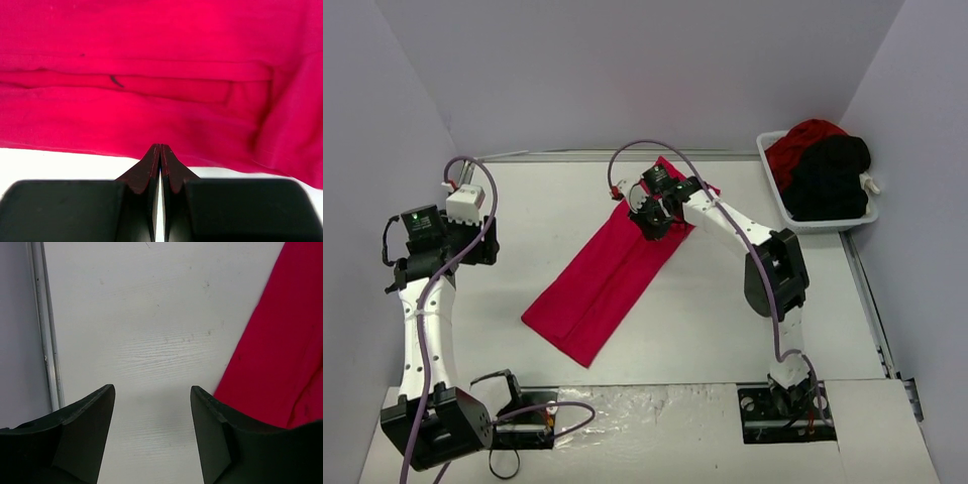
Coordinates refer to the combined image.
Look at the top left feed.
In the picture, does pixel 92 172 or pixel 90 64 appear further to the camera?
pixel 92 172

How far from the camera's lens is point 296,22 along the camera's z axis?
0.635 feet

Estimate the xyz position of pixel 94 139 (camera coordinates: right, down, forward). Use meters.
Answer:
(-0.075, 0.023, 0.230)

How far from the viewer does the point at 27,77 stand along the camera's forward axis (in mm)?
213

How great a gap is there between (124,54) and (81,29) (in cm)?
4.9

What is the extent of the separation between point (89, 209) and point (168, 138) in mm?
196

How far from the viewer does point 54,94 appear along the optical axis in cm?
21.8

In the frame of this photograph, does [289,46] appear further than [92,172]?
No

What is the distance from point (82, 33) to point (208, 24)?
0.412 feet

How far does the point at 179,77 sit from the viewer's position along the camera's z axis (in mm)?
209

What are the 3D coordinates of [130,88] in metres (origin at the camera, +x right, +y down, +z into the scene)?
(-0.031, -0.034, 0.214)

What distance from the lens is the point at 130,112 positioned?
22.1 centimetres

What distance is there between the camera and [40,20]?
19.5 centimetres

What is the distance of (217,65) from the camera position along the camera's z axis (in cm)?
20.5

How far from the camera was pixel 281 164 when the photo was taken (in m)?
0.220

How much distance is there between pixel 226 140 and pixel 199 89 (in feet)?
0.224
